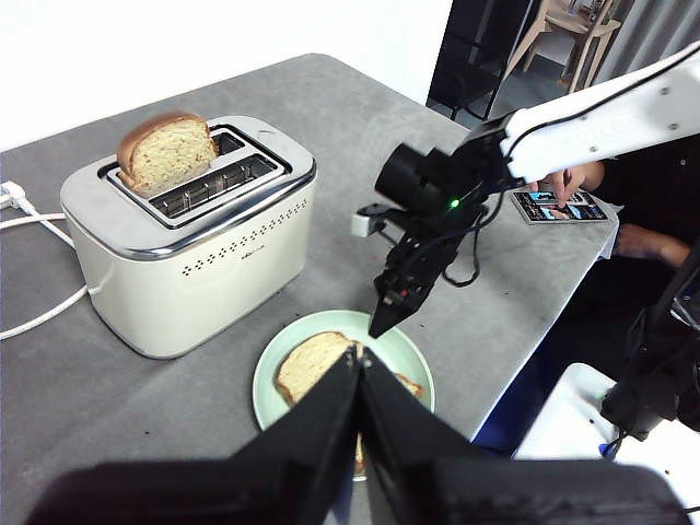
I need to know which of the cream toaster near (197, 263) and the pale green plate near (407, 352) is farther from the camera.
the pale green plate
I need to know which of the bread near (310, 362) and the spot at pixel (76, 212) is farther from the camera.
the bread near (310, 362)
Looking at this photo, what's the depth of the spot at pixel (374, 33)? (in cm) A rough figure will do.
around 136 cm
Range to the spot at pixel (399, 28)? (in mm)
around 1443 mm
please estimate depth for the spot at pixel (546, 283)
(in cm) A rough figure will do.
around 75 cm
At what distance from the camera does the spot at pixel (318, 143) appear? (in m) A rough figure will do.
around 0.92 m
